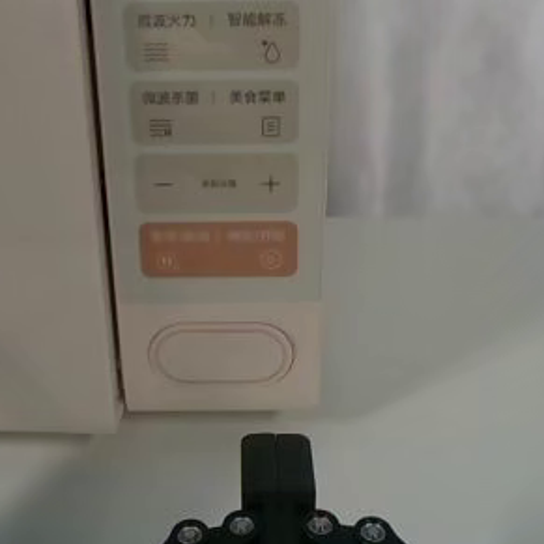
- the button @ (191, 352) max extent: 6 cm
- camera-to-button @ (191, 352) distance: 29 cm
